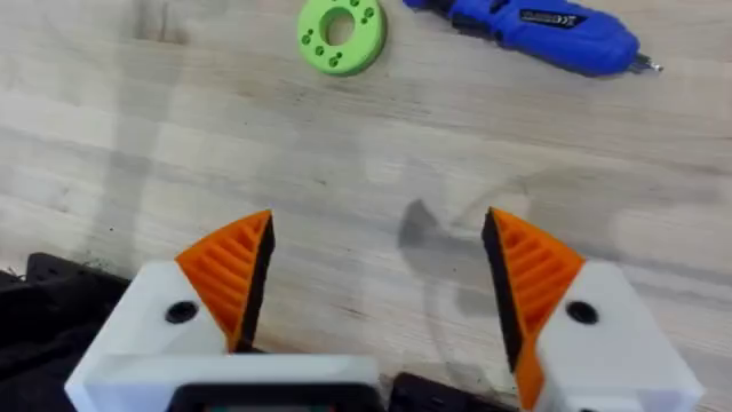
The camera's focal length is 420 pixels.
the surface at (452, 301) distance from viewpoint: 41.0 centimeters
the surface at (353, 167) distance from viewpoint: 43.4 centimeters
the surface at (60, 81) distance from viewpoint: 53.8 centimeters
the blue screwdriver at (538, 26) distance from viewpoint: 34.2 centimeters
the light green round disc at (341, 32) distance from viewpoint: 43.1 centimeters
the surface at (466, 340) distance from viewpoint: 40.8 centimeters
